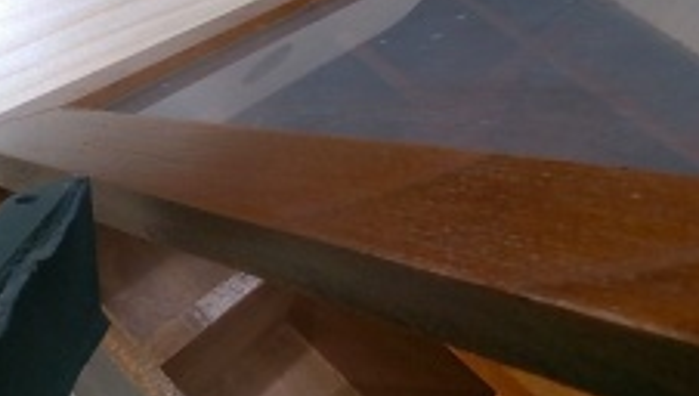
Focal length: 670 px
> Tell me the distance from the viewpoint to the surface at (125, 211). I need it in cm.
11.2 cm
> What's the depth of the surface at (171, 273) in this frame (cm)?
20.8 cm
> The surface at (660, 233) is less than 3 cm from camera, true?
no
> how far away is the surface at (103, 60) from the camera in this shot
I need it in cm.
26.5 cm
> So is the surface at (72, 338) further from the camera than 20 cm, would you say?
no
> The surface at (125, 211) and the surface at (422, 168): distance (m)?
0.054 m
